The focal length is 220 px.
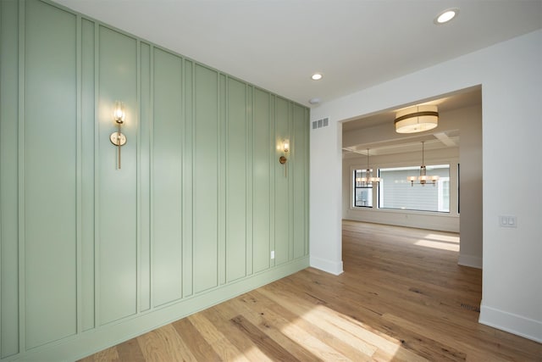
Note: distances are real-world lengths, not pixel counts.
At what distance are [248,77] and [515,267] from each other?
3.69 m

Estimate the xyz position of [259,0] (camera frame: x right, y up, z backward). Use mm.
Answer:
(-92, 1458, -1774)

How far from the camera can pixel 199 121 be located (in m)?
2.67

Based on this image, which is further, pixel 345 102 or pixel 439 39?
pixel 345 102

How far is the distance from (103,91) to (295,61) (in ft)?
6.70

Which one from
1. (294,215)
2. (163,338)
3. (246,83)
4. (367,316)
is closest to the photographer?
(163,338)

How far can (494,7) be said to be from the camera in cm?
183

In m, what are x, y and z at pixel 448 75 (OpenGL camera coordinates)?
(2.13, 1.27, -2.63)

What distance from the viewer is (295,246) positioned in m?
3.90

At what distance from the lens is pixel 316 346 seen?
205 cm

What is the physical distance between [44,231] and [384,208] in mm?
10316

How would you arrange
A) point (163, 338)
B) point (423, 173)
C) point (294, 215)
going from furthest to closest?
point (423, 173)
point (294, 215)
point (163, 338)

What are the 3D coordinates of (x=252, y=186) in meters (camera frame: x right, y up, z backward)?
(-0.27, -0.08, -3.25)

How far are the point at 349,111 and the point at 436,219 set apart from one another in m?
6.76

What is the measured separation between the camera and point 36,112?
1733mm

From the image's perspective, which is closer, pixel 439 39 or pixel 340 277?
pixel 439 39

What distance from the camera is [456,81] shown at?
2.57 meters

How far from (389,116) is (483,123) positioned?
2610mm

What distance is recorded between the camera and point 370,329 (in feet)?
7.52

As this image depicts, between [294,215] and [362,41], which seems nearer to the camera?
[362,41]

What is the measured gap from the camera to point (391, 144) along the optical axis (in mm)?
6398

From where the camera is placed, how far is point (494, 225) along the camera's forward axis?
232 centimetres

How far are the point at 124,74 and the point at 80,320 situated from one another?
227cm
